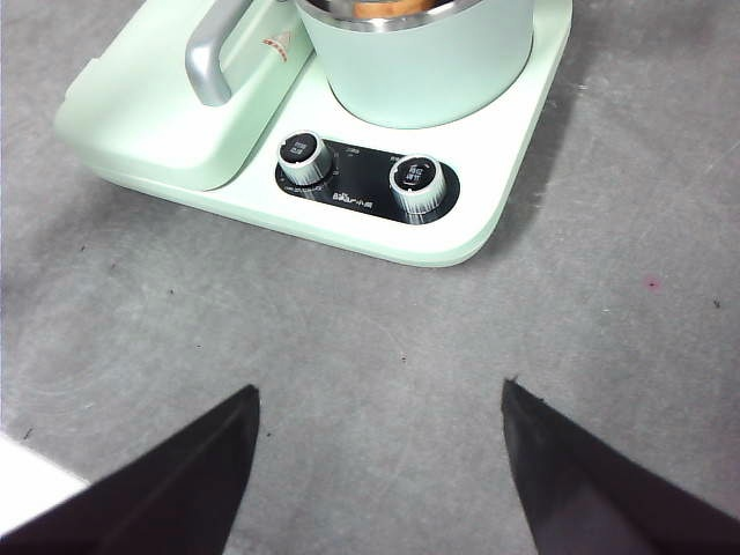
[request] From the camera's view, does the silver handle sit to the right or to the left of the small steamer?
[reply] left
[request] would the gripper's fingertips end up beyond the silver handle after going 6.1 in forward?
[reply] no
